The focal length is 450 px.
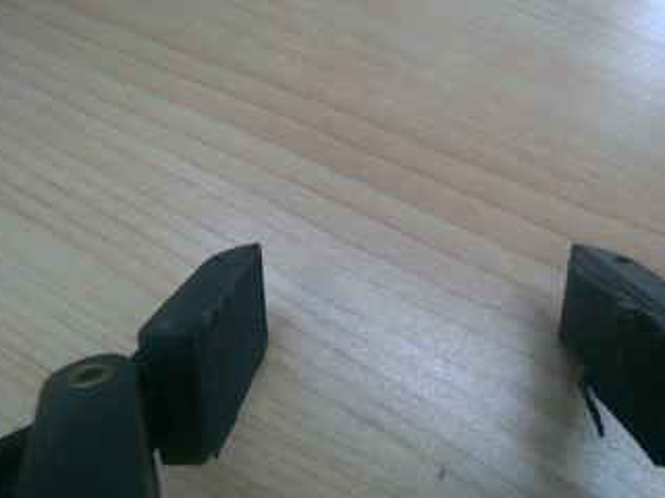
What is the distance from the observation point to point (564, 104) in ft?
0.456

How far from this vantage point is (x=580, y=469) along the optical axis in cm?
9.1

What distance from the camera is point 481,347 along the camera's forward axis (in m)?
0.106

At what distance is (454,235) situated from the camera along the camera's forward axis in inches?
4.74

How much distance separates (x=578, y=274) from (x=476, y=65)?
9.7 centimetres

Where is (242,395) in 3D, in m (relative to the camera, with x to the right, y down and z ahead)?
(-0.016, 0.026, 0.081)

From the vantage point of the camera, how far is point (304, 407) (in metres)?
0.103

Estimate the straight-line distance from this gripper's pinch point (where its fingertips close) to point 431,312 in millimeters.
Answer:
11

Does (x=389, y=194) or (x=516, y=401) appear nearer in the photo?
(x=516, y=401)

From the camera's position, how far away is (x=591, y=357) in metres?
0.079

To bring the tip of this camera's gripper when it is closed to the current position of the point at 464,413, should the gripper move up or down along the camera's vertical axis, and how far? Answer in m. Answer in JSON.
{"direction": "down", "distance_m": 0.031}

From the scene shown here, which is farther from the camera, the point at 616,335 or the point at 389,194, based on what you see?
the point at 389,194

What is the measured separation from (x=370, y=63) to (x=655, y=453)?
136mm

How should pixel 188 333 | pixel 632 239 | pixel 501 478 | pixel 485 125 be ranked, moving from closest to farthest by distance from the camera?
1. pixel 188 333
2. pixel 501 478
3. pixel 632 239
4. pixel 485 125

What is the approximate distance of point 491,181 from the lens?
5.01 inches

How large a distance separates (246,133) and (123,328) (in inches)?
2.61

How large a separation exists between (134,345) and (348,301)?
0.172 feet

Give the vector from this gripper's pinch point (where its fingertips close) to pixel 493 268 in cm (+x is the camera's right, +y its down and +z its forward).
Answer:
(2.3, -0.1, 0.4)

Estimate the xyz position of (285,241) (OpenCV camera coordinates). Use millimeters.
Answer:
(-12, -2, 124)

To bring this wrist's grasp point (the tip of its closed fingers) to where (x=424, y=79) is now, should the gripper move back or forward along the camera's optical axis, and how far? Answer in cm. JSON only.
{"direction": "forward", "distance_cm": 3.7}

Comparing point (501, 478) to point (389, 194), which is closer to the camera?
point (501, 478)

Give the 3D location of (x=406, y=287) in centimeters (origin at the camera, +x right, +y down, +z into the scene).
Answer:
(1.9, 1.0, 11.5)

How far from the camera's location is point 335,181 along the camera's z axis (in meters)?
0.132

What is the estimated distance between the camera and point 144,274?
0.123 m

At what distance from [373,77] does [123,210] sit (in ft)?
0.288

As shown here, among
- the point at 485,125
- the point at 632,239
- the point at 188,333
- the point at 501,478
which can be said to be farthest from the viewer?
the point at 485,125

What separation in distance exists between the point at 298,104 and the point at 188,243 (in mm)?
57
